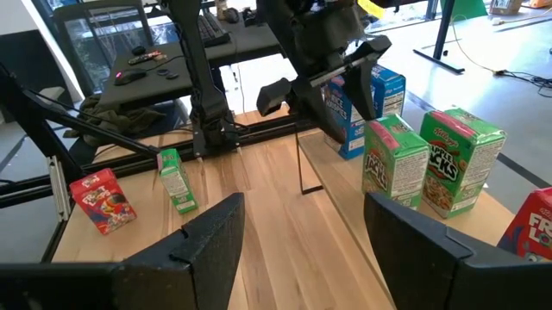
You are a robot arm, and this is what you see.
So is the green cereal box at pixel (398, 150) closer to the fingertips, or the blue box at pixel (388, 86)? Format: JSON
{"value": "green cereal box"}

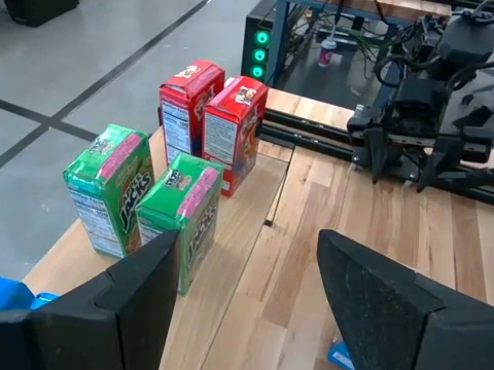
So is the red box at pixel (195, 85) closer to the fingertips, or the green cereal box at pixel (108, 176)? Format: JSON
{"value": "green cereal box"}

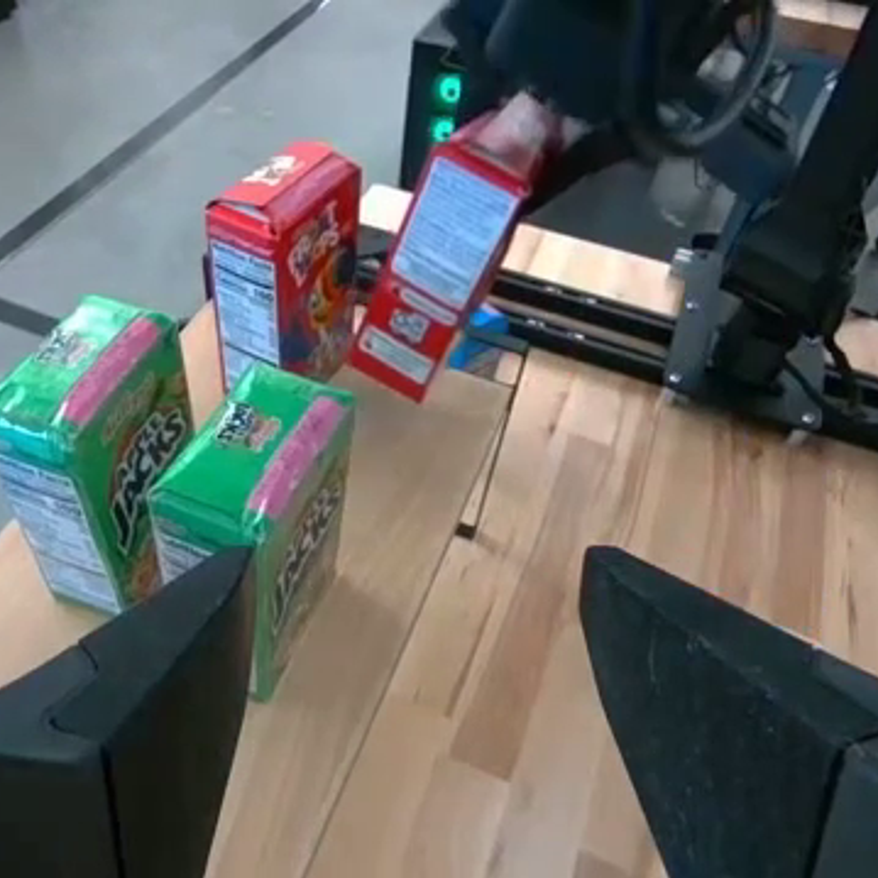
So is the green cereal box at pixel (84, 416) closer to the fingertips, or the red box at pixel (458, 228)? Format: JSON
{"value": "green cereal box"}

